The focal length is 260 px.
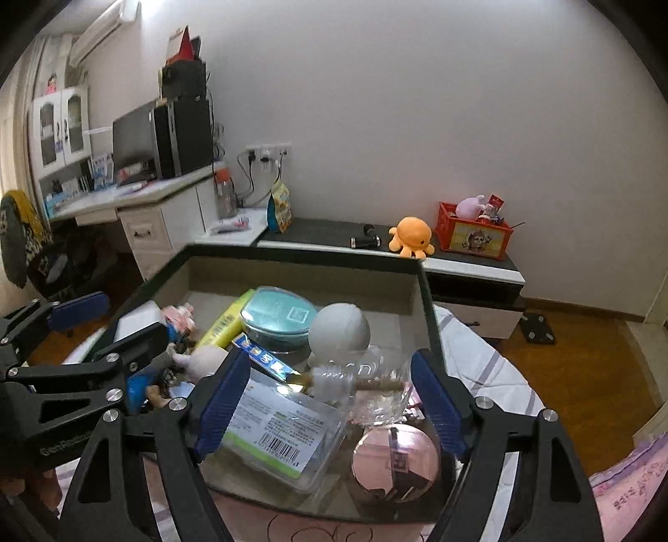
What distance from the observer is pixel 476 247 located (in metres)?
0.984

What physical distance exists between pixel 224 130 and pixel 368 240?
93.2 centimetres

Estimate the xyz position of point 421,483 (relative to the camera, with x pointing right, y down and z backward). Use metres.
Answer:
(0.045, 0.096, -0.092)

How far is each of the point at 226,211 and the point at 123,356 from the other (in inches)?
49.35

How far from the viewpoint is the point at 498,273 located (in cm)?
89.2

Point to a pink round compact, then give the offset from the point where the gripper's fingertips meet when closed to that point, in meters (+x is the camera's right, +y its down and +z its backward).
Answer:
[395,461], offset (0.032, 0.051, 0.026)

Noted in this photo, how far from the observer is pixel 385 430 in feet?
0.389

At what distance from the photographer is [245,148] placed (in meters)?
1.121

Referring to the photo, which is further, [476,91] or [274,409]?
[476,91]

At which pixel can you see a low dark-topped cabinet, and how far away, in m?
(334, 233), 1.143 m

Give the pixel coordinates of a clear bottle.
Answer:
(358,375)

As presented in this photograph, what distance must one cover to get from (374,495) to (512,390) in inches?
6.66

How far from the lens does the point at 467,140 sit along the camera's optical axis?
914mm

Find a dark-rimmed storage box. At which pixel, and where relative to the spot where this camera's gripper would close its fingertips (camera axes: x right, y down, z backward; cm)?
(427, 308), offset (8.1, -1.7, -7.3)

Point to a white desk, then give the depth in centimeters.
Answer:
[158,208], 79.6 centimeters

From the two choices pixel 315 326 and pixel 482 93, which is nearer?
pixel 315 326

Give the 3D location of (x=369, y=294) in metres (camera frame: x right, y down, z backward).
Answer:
(0.044, 0.009, -0.274)

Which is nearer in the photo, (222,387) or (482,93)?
(222,387)

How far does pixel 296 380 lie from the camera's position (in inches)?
6.68

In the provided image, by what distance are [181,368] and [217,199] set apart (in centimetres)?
119.5

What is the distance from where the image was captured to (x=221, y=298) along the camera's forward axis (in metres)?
0.284

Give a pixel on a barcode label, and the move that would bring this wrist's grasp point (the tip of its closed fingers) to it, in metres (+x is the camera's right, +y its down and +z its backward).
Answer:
(279, 434), offset (-0.030, 0.052, -0.003)

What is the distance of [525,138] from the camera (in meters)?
0.812
